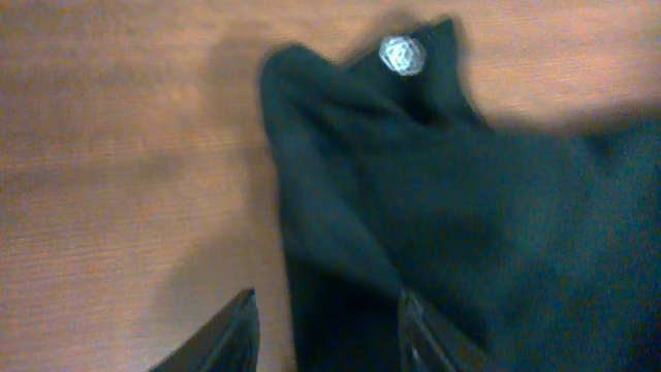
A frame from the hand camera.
Could you estimate how far the spot at pixel column 76, row 267 is from the camera? [cm] Format: JSON
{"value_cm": 17.2}

From this vantage point, how far off is the spot at pixel column 307, row 146? [cm] Format: JSON
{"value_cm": 17.6}

What's the camera depth reading for the spot at pixel column 149, row 347? [cm] Format: JSON
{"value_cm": 17.3}

In three-dimensional space, how far apart are the spot at pixel column 64, row 351 and the spot at pixel column 76, row 267? [cm] Format: JSON
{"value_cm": 4.3}

Distance of the spot at pixel column 64, row 351 from the lens? [cm] Format: JSON
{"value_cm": 16.9}

